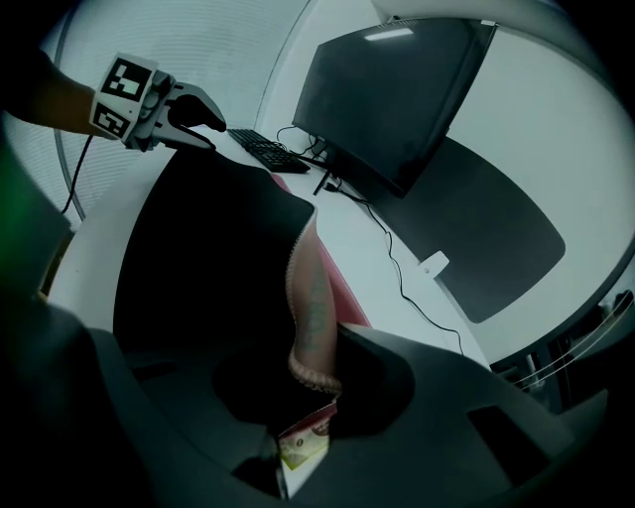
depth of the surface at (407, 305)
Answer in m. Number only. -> 0.204
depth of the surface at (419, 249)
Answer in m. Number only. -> 0.313
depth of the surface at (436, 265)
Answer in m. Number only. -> 0.273
